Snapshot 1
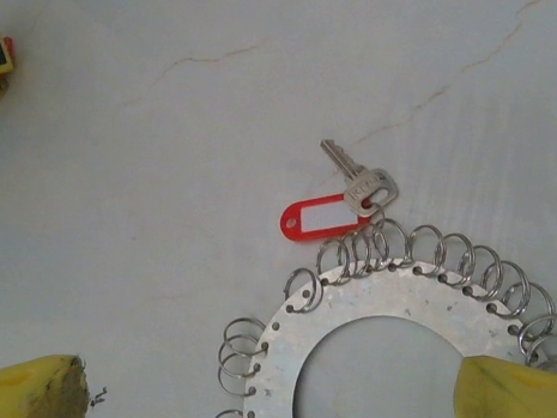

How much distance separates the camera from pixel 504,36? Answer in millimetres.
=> 229 mm
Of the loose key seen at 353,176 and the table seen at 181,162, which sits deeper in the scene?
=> The table
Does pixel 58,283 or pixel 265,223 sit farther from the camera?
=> Pixel 58,283
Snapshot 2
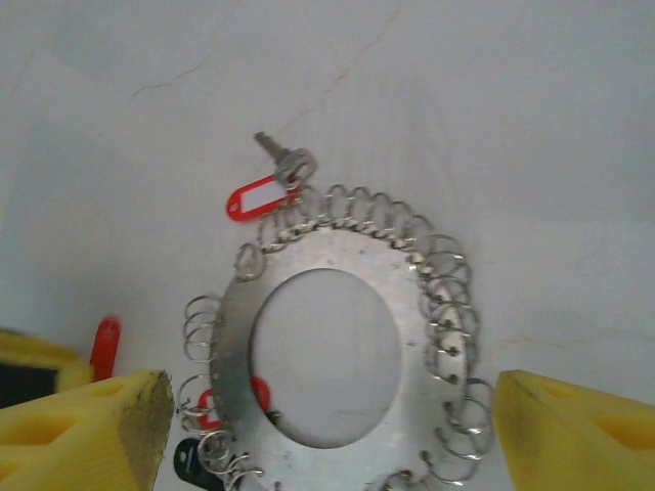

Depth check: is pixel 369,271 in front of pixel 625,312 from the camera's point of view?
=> Nope
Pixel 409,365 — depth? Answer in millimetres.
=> 181 mm
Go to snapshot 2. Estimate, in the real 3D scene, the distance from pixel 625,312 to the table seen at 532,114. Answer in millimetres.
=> 91 mm
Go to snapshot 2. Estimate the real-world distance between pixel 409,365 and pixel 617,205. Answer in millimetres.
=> 107 mm
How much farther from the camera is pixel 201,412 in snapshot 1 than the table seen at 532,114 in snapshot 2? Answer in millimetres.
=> 73 mm
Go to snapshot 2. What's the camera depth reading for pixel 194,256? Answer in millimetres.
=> 259 mm
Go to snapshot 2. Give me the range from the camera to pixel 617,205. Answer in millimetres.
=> 157 mm
